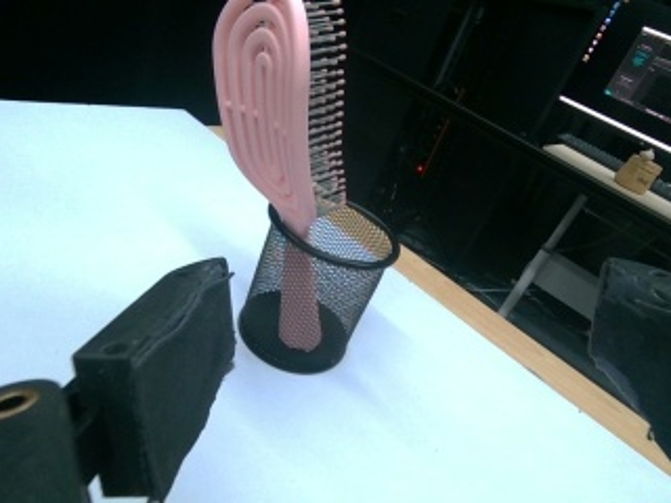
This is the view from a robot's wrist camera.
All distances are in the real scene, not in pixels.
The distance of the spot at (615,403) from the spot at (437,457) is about 27.3cm.
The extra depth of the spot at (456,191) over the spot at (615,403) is 146.1cm.
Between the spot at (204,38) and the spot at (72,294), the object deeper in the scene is the spot at (204,38).
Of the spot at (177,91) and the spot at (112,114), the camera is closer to the spot at (112,114).
